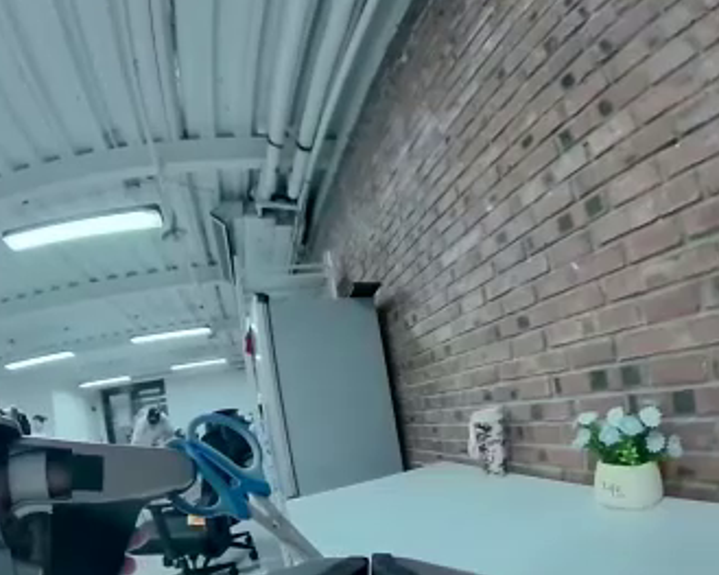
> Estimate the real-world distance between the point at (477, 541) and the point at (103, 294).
Just about 4.42 m.
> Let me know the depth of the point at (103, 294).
Around 3.44 m.
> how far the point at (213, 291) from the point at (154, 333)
Around 0.97 m.
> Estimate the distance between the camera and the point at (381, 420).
Roughly 1.33 m.
